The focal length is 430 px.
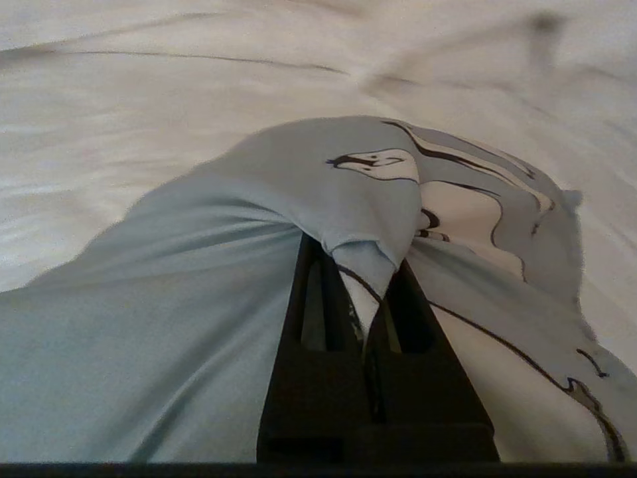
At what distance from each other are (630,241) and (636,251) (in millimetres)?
20

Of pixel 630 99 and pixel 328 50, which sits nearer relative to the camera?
pixel 630 99

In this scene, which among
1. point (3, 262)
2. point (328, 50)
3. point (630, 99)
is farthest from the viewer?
point (328, 50)

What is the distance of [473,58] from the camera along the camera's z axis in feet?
2.903

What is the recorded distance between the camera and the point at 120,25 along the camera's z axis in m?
1.054

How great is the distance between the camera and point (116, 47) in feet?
3.569

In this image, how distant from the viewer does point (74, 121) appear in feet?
3.035

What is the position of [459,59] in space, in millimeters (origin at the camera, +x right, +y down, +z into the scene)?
(295, -376, 891)

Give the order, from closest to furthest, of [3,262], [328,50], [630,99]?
[3,262], [630,99], [328,50]

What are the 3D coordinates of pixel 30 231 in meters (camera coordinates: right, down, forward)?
(-0.487, -0.013, 0.713)

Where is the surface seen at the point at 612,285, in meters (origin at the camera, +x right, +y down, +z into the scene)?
(0.427, 0.067, 0.616)

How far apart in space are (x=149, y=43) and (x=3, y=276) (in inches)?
27.68

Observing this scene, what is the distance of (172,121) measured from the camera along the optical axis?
91.4 centimetres

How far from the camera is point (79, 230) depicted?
2.336ft

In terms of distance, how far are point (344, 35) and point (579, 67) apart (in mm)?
480

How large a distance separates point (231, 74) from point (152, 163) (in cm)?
33.8

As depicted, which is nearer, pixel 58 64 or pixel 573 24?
pixel 573 24

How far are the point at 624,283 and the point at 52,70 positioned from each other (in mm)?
1310

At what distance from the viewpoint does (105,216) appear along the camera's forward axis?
0.731 metres

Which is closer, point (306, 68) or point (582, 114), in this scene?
point (582, 114)

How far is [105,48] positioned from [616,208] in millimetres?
1198

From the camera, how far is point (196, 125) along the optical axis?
901mm

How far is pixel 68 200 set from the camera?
0.764m
